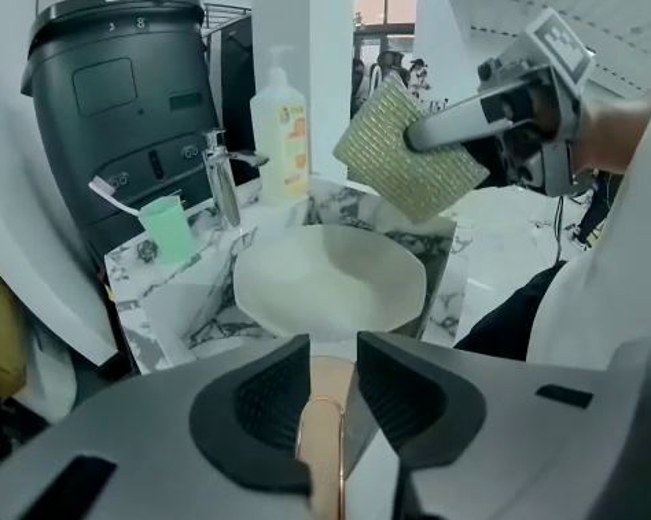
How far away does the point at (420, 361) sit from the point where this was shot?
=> The camera sees the point at (420, 361) at a depth of 6.8 centimetres.
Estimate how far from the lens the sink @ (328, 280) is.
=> Judging by eye, the sink @ (328, 280) is 43.2 centimetres from the camera.
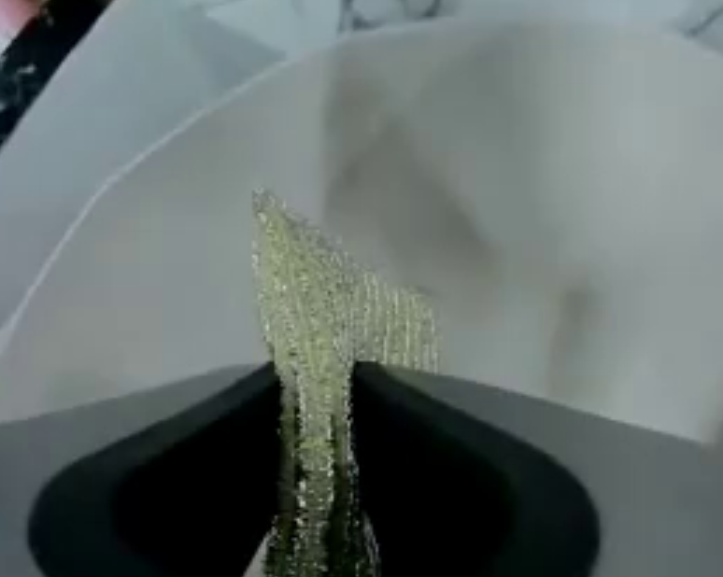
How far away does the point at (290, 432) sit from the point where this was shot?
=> The camera sees the point at (290, 432) at a depth of 10.7 centimetres.
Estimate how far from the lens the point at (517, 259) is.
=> Judging by eye, the point at (517, 259) is 17.7 centimetres from the camera.
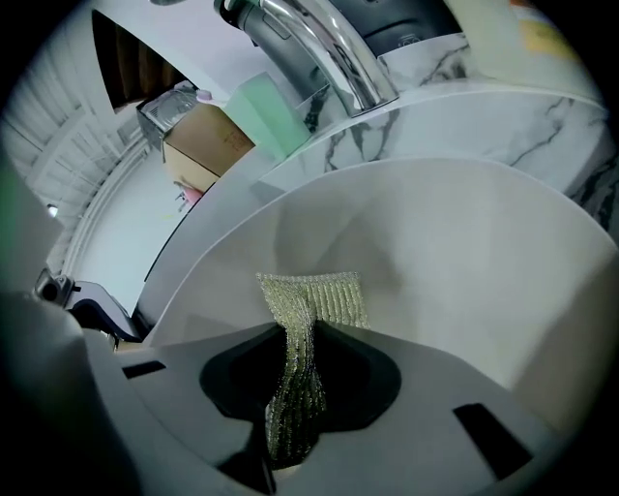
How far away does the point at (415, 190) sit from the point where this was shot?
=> The camera sees the point at (415, 190) at a depth of 8.5 centimetres.
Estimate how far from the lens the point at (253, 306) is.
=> Judging by eye, the point at (253, 306) is 12.1 centimetres from the camera.
